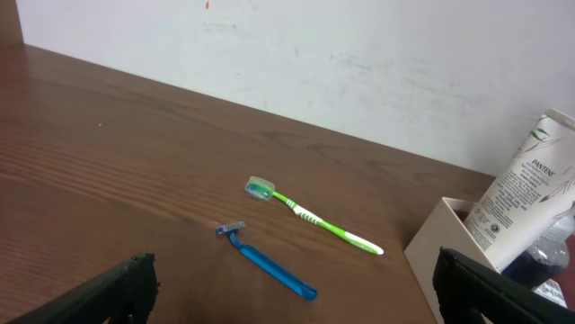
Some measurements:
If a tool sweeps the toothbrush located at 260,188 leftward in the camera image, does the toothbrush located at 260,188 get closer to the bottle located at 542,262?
no
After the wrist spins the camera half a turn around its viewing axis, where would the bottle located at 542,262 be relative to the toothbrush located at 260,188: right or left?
left
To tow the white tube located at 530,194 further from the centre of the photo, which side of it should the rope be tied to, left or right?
right
